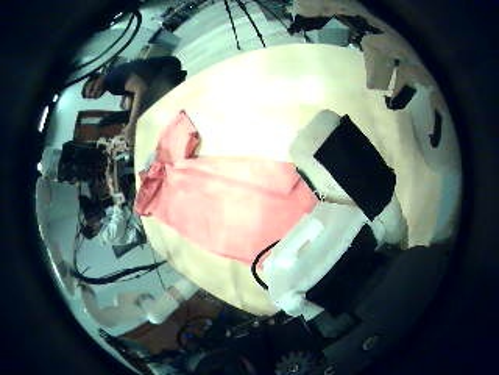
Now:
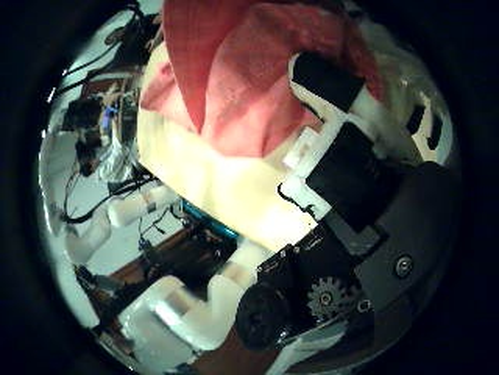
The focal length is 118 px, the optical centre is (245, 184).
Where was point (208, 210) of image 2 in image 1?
[240, 306]
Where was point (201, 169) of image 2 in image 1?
[232, 287]
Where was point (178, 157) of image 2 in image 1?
[202, 269]
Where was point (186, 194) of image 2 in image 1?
[215, 294]
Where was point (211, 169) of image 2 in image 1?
[243, 289]
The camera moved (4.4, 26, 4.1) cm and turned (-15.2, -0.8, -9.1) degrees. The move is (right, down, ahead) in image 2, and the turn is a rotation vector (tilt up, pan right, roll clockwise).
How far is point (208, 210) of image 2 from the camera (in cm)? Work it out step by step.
Match in image 1: (240, 306)
Lens distortion: too large to triangulate
Depth: about 35.7 cm
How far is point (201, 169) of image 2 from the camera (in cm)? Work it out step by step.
Match in image 1: (232, 287)
Lens distortion: too large to triangulate
Depth: about 31.7 cm
